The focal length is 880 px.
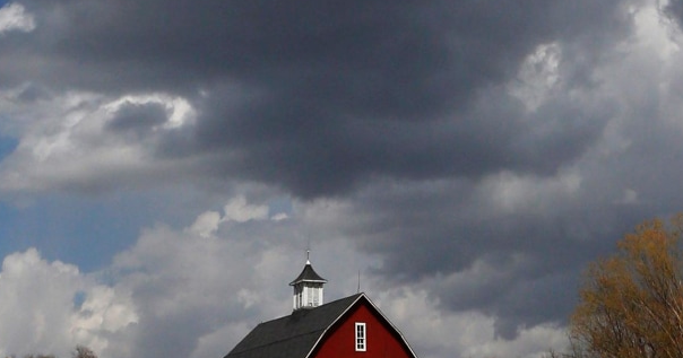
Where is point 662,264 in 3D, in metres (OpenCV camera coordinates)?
(13.53, 3.68, 38.16)

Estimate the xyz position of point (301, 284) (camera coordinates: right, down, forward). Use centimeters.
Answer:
(-235, 610, 5078)

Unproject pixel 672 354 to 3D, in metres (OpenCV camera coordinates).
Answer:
(13.33, 7.12, 36.27)

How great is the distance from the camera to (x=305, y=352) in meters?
42.6

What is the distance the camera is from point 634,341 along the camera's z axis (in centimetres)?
3931

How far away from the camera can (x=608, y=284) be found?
40.2 metres

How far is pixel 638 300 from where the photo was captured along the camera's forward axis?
38572 mm

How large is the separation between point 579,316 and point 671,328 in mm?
5424

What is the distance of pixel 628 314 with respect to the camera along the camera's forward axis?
128 ft

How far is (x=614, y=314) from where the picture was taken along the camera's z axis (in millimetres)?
40070

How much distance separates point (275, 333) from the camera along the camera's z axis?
49141 mm

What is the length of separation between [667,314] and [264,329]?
2343 cm

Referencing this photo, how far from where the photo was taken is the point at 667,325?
36.8 metres

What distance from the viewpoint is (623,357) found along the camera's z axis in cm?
3902
